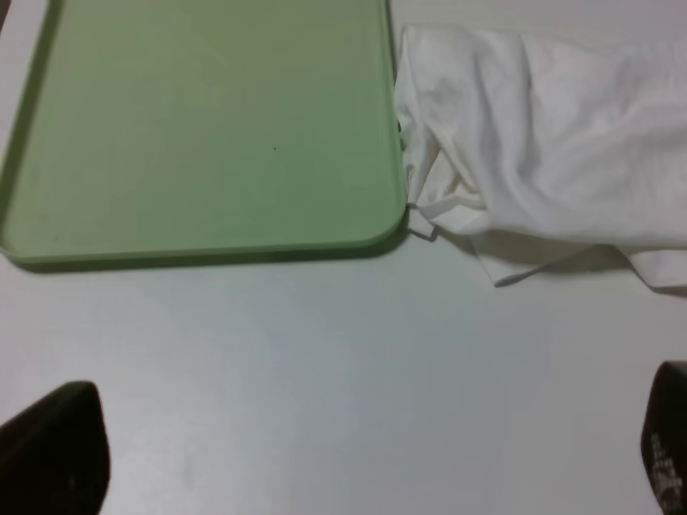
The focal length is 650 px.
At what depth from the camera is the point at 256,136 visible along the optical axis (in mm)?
410

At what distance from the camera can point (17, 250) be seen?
366 millimetres

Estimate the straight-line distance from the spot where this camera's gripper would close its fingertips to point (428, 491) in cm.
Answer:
20.2

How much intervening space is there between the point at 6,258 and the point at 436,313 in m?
0.241

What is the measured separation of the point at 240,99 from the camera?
16.70 inches

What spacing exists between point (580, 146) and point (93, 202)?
282 millimetres

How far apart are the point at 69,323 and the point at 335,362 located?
14.3 cm

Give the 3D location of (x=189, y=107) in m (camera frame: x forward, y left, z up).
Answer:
(0.420, 0.103, 0.099)

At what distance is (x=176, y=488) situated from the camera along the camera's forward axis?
0.307m

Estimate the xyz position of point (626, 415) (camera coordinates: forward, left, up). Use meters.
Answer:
(0.102, -0.043, -0.024)

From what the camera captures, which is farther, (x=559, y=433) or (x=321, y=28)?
(x=321, y=28)

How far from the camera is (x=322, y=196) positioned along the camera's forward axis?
0.389 meters

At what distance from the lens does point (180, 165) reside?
1.307ft

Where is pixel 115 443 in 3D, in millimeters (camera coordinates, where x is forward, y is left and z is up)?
(96, 34, -27)

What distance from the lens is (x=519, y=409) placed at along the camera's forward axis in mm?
329

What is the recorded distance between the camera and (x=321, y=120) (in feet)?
1.371

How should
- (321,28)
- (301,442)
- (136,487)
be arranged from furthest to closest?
(321,28) > (301,442) > (136,487)

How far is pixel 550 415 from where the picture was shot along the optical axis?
0.327 meters

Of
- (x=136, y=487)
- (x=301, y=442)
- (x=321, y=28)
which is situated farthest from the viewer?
(x=321, y=28)

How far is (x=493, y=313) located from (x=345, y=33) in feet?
0.745

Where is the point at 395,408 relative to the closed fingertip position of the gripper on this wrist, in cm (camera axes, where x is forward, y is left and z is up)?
(20.4, -2.0, -4.4)

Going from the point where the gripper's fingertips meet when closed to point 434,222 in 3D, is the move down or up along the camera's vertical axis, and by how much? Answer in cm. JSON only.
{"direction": "up", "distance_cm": 5.3}

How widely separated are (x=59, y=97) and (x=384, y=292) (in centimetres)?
24.8

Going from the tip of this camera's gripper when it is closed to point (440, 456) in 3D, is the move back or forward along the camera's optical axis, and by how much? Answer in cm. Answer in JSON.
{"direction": "forward", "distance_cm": 19.2}

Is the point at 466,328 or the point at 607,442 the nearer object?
the point at 607,442

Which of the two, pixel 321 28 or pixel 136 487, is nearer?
pixel 136 487

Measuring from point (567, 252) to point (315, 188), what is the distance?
0.151 meters
